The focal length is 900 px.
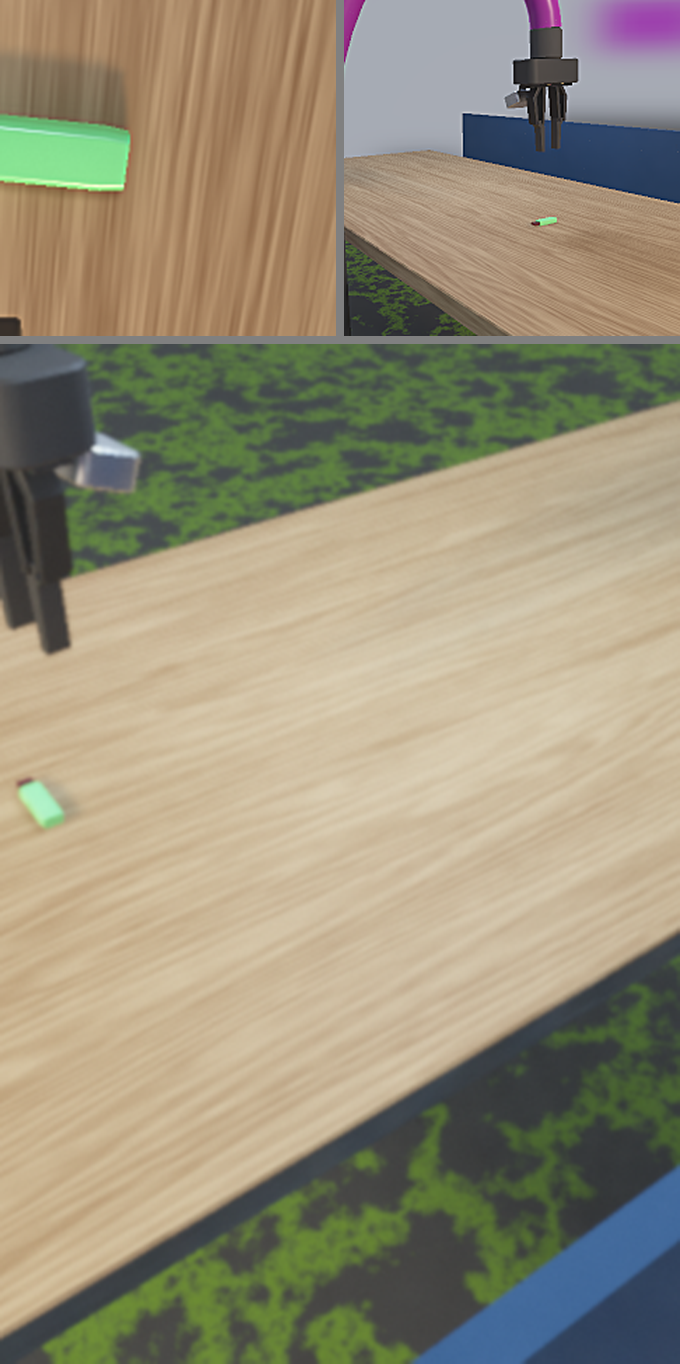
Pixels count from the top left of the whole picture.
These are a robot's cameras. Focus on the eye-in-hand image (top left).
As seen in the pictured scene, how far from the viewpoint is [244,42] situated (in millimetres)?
226

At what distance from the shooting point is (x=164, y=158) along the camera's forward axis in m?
0.23

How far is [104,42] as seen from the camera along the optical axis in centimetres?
22.2

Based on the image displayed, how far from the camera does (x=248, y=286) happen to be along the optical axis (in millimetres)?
246

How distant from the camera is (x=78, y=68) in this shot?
22.3cm

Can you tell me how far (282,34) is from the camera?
8.94 inches

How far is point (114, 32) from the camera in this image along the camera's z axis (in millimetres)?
222
